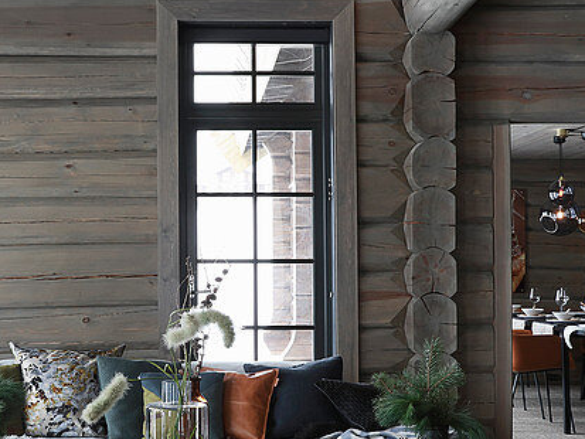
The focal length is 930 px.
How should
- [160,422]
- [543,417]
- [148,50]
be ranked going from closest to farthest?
1. [160,422]
2. [148,50]
3. [543,417]

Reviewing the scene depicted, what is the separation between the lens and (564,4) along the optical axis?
5.72 metres

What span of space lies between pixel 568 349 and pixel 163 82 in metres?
4.05

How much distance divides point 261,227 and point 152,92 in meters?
1.01

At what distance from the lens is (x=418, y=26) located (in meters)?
5.40

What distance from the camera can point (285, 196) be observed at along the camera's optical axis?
5.58 meters

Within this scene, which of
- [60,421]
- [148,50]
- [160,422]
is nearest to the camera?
[160,422]

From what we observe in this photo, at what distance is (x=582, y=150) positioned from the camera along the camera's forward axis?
10.8 m

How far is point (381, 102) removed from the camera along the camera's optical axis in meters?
5.53

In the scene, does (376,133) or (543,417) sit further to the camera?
(543,417)

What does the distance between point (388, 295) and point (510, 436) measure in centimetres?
112

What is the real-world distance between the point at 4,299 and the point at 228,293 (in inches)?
51.7

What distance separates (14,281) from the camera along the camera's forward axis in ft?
17.2

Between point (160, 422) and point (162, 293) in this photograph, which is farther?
point (162, 293)

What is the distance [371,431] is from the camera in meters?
4.75

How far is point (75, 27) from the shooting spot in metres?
5.38

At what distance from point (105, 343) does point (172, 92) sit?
59.2 inches

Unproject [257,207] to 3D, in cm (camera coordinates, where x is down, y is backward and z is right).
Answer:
(-7, -554, -22)

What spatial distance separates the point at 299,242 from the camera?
18.4 ft

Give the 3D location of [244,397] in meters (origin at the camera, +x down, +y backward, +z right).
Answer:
(0.90, -4.62, -0.25)

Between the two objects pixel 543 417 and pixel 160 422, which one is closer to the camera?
pixel 160 422

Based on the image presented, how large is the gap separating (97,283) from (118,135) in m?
0.87

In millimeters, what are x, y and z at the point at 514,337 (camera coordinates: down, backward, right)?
(1023, -8062, 1884)
